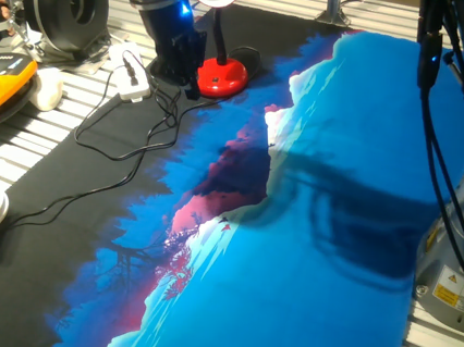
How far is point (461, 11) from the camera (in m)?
0.503
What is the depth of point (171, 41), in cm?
74.7
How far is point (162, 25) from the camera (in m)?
0.715
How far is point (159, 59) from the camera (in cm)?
74.7
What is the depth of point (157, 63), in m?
0.747
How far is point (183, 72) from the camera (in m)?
0.786
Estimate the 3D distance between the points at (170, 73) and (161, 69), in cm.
2.0
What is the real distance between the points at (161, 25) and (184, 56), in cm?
6.7
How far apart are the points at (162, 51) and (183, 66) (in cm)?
4.6
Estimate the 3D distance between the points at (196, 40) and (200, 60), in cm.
3.1
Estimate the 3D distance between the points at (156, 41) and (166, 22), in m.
0.039
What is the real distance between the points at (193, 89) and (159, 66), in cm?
8.5
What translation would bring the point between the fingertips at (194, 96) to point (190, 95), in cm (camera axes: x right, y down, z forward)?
-0.4, 0.3, -2.3
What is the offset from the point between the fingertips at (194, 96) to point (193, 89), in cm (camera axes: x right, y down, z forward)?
0.1, -0.6, -2.6
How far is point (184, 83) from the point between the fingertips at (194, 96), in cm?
4.5
